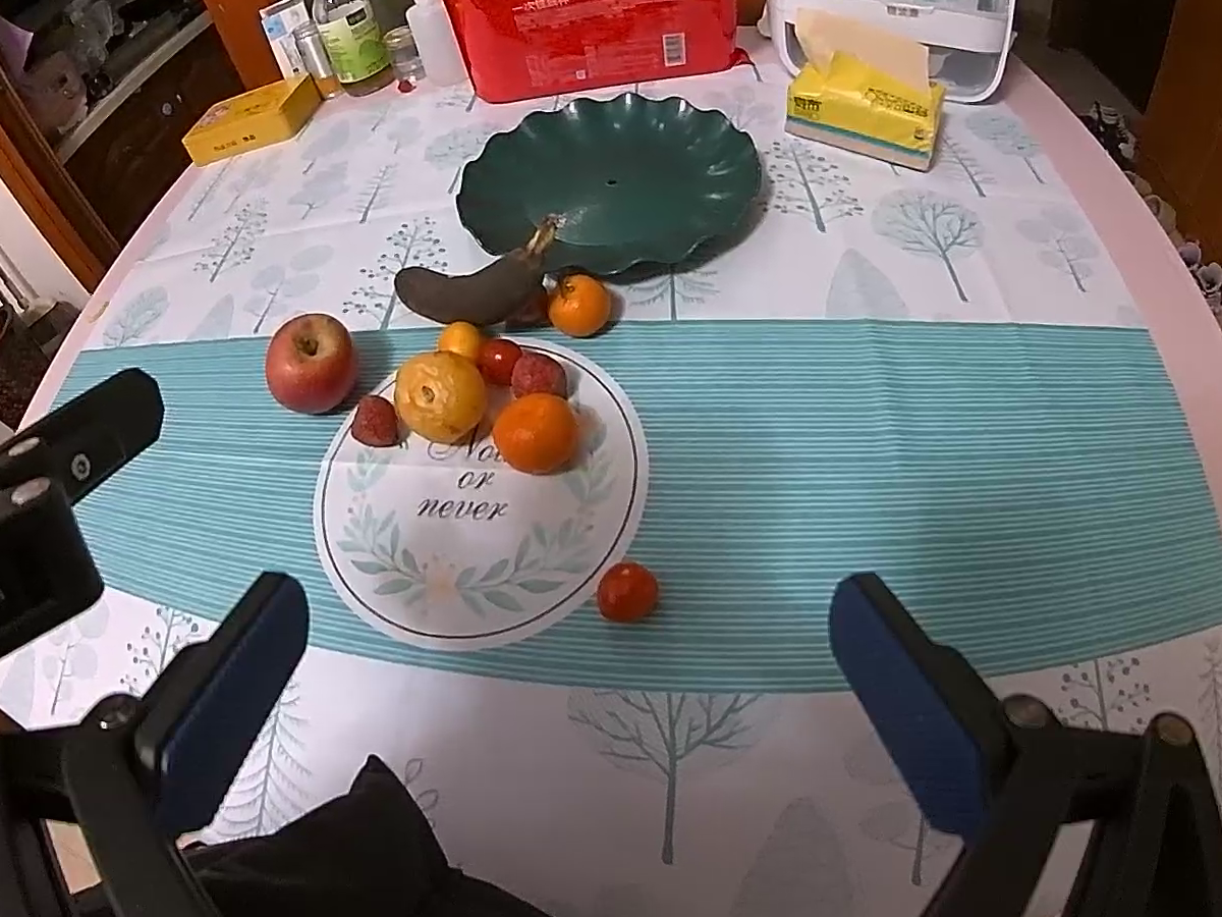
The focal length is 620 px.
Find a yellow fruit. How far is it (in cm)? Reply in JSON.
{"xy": [439, 390], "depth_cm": 34.5}
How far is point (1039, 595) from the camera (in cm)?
25.2
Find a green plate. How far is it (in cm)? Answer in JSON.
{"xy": [643, 179], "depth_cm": 49.0}
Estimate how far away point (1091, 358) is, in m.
0.322
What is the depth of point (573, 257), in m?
0.435
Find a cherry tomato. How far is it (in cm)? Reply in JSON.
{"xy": [625, 593], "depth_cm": 28.4}
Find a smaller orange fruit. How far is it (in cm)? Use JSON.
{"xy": [535, 432], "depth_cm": 33.1}
